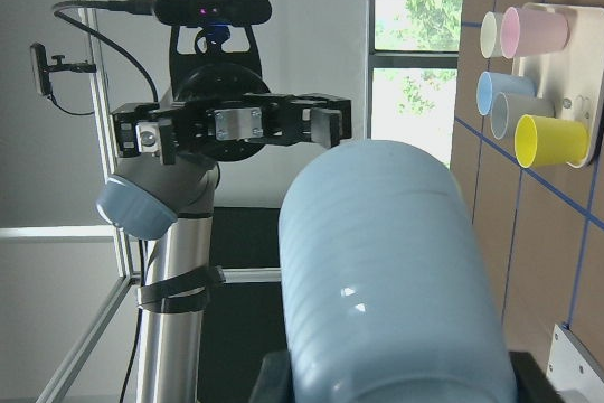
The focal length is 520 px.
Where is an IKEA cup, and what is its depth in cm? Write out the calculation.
Location: (510, 106)
Edge pixels: (490, 122), (540, 97)
Apparent span = √((540 - 490)² + (122 - 97)²) = 56 px
Physical span ≈ 9.0 cm
Depth = focal length · physical span / apparent span = 520 · 9.0 / 56 = 83.6 cm
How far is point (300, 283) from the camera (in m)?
0.147
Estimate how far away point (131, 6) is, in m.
0.393
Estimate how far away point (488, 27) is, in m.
0.912
